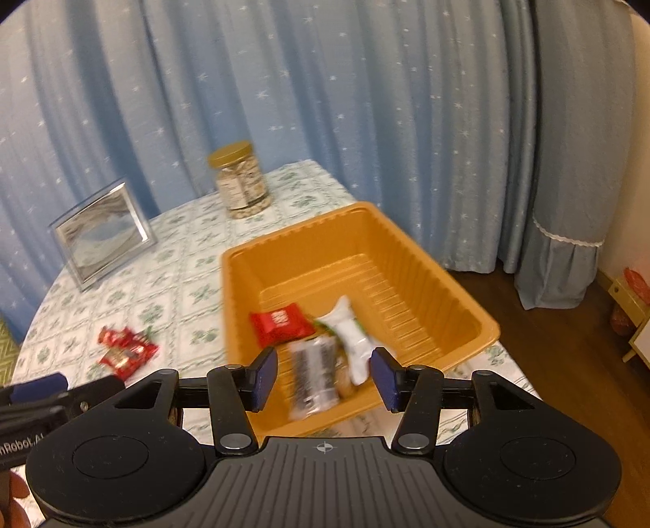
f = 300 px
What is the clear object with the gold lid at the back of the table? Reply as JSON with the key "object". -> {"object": "jar"}
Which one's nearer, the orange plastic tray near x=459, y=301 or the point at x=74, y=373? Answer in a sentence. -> Of the orange plastic tray near x=459, y=301 and the point at x=74, y=373, the camera is closer to the orange plastic tray near x=459, y=301.
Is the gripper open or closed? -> It is open.
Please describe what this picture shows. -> A black gripper reaches toward a table with a patterned cloth, where an orange plastic tray holds some wrapped packets, with a jar, a clear frame and more red packets nearby and blue curtains behind.
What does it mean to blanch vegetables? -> Boil briefly, then cool in ice water.
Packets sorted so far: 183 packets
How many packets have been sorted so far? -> 183 packets
